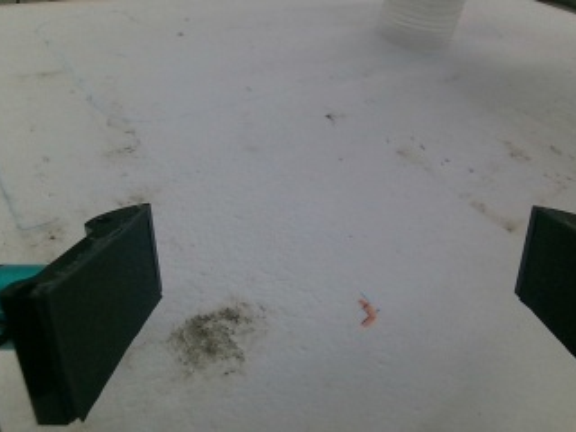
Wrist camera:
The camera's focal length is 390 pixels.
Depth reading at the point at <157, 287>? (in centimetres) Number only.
9.6
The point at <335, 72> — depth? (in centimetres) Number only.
30.1
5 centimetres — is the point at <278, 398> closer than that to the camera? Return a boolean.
false
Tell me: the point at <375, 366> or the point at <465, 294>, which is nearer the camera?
point at <375, 366>
